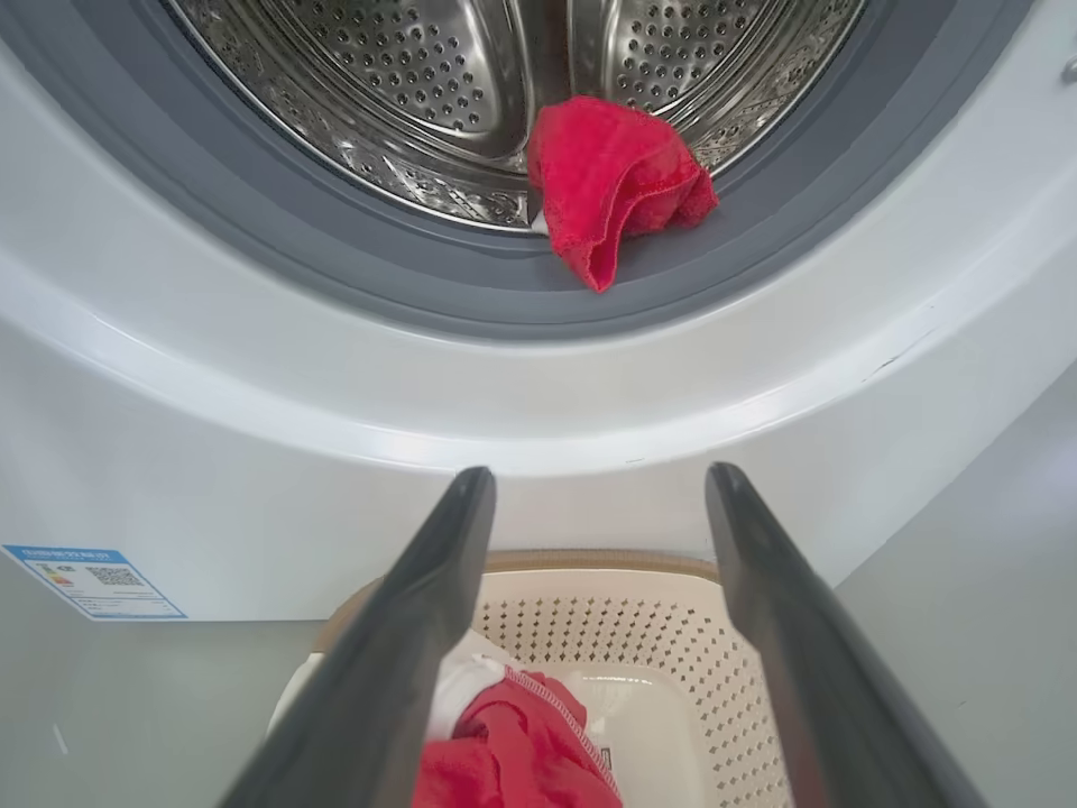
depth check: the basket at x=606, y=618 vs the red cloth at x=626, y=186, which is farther The basket.
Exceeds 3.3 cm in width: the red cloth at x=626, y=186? Yes.
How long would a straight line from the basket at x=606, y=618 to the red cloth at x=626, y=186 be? 29.3 cm.
